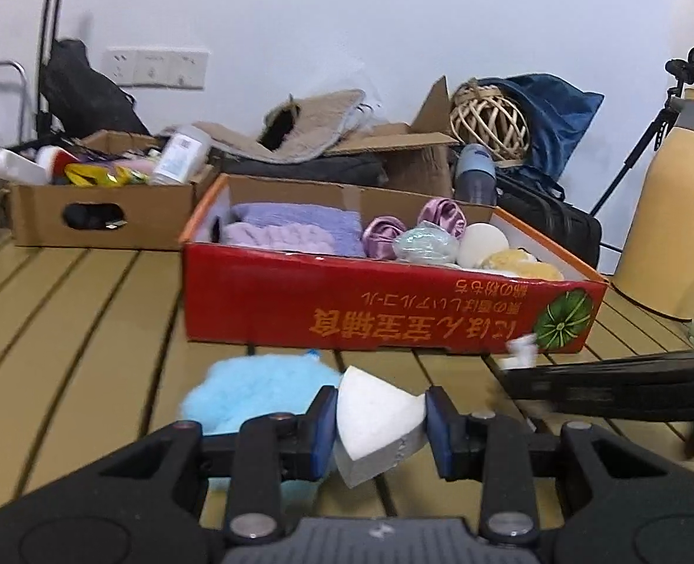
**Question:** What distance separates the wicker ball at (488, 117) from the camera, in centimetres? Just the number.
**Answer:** 89.3

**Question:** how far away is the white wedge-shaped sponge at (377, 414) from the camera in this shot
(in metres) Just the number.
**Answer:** 0.137

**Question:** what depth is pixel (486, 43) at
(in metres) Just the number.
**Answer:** 0.957

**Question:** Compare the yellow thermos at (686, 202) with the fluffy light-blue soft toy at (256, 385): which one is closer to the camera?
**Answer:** fluffy light-blue soft toy

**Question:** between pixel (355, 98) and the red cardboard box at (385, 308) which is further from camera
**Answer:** pixel (355, 98)

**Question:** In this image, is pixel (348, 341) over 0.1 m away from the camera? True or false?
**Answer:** true

